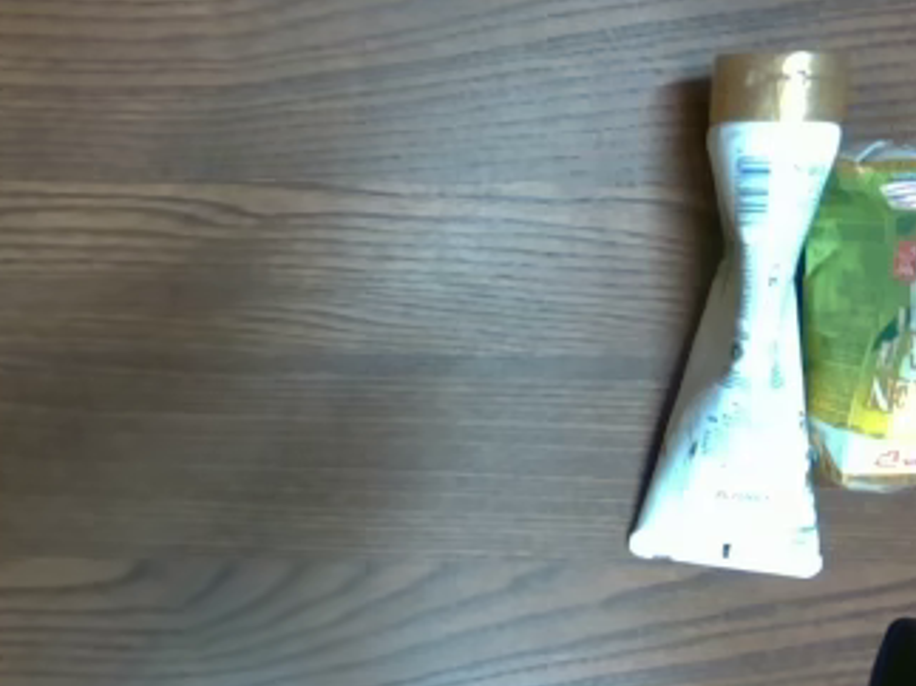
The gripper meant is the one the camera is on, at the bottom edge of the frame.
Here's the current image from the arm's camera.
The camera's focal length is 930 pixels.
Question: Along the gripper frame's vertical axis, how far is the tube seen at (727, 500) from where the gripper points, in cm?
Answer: down: 15.0 cm

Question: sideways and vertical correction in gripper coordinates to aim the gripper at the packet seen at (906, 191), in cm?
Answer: right: 19.6 cm and down: 2.4 cm

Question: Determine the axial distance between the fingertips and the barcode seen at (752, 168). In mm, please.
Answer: 263 mm

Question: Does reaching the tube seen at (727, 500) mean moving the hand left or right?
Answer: right

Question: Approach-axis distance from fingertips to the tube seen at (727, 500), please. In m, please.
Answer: 0.239 m

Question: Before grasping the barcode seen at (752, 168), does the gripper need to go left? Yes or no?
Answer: no

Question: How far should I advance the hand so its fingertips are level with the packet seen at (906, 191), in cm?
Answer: 25.5 cm

